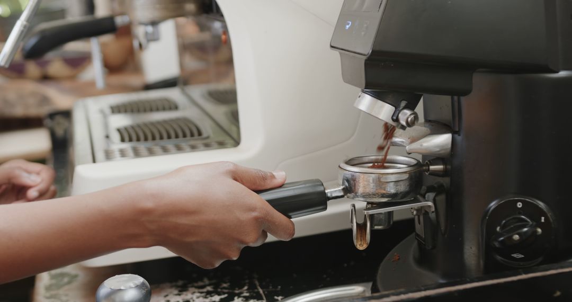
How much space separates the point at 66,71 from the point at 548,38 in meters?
1.65

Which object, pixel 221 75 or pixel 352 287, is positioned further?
pixel 221 75

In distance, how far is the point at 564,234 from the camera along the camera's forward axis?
47 centimetres

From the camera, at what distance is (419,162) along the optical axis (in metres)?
0.48

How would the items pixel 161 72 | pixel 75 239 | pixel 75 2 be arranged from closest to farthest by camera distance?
pixel 75 239 < pixel 75 2 < pixel 161 72

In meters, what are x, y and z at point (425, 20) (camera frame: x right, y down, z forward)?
(0.11, -0.10, 0.41)

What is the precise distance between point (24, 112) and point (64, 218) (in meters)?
1.30

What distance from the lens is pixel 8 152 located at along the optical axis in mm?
1246

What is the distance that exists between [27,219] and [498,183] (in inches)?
15.5

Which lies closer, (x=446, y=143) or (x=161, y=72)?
(x=446, y=143)

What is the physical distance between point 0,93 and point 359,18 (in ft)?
4.98

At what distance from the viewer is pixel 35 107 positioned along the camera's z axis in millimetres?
1596

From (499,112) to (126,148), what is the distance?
447 mm

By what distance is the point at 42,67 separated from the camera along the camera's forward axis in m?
1.71

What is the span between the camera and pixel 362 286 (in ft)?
1.89

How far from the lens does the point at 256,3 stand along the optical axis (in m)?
0.61

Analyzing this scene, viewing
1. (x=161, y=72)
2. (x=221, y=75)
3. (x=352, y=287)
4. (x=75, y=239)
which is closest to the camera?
(x=75, y=239)

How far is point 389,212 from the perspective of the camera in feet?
1.57

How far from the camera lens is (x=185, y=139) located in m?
0.71

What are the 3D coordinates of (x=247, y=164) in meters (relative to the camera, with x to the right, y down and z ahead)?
(-0.04, 0.02, 0.61)

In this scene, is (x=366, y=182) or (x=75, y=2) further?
(x=75, y=2)

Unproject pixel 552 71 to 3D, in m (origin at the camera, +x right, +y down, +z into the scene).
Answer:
(0.22, -0.07, 0.44)

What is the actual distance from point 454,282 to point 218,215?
19cm
